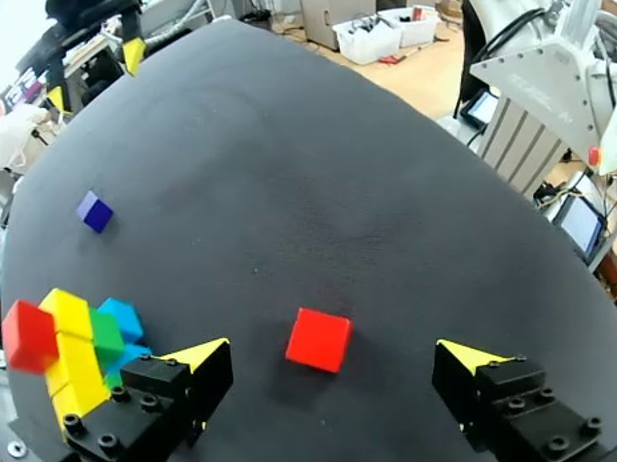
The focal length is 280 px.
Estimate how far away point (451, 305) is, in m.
0.181
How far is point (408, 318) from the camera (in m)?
0.180
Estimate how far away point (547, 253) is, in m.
0.187
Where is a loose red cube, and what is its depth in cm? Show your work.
Position in the image: (319, 340)
Opposite edges: (292, 331), (347, 348)
Span in pixels = √((347 - 292)² + (348 - 331)²) = 58 px
True span ≈ 3.2 cm
Depth = focal length × true span / span in pixels = 280 × 3.2 / 58 = 15.4 cm
